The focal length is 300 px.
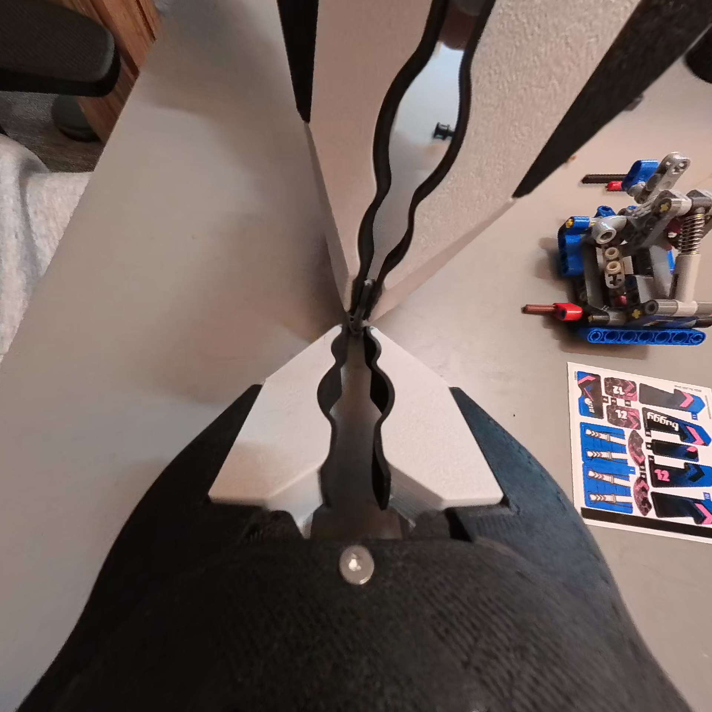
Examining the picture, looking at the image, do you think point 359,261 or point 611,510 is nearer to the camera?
point 359,261

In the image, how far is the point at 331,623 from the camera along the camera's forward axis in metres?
0.043

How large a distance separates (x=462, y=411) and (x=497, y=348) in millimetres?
91

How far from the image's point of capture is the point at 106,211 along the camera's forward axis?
0.160 metres

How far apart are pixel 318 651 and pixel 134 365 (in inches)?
5.69

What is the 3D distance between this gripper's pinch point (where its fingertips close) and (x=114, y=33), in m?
0.811

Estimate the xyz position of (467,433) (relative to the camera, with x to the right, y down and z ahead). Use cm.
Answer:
(2.9, 2.0, 7.8)

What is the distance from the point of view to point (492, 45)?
6.3 centimetres

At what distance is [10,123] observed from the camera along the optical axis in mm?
972

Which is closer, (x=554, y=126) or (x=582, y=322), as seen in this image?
(x=554, y=126)

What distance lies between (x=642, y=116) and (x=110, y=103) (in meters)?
0.916

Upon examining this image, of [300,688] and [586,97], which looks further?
[586,97]

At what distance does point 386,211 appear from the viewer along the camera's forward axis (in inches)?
7.05

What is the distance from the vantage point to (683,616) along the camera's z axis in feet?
0.440

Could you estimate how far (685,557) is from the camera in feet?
0.464

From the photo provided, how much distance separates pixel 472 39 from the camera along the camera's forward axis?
0.207 ft

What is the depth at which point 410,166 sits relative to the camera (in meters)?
0.190

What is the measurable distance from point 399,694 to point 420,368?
78mm

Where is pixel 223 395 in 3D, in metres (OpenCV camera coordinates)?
(-0.063, 0.019, 0.140)

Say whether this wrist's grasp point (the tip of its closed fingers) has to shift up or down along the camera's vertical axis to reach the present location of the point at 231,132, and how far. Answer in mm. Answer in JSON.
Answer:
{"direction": "up", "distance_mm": 122}

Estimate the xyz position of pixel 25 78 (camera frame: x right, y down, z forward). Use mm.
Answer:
(-253, -213, 229)

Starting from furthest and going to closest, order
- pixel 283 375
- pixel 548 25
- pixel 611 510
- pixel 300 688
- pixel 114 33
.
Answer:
pixel 114 33, pixel 611 510, pixel 283 375, pixel 548 25, pixel 300 688

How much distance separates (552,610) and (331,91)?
0.114 m

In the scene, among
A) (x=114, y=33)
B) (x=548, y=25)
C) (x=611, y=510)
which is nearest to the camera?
(x=548, y=25)

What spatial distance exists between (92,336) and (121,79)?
0.783 m

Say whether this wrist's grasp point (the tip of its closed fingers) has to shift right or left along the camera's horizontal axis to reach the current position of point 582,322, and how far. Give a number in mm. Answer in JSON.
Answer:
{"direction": "right", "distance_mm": 121}

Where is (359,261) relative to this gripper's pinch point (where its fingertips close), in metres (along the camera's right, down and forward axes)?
(0.001, -0.017, -0.052)
